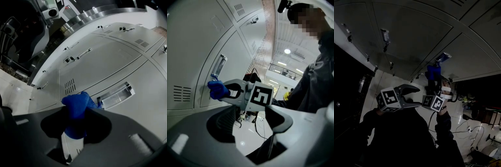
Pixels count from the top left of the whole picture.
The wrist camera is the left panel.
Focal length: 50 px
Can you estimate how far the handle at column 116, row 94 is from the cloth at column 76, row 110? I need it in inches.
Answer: ~5in.
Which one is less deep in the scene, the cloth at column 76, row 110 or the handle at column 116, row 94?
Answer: The cloth.
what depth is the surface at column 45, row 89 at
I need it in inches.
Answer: ~14in.
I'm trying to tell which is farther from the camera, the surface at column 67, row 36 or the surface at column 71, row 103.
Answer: The surface at column 67, row 36.
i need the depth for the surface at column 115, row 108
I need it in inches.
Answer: ~5in.
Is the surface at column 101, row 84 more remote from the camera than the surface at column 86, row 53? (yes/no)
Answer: No.
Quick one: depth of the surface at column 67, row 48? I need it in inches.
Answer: ~18in.
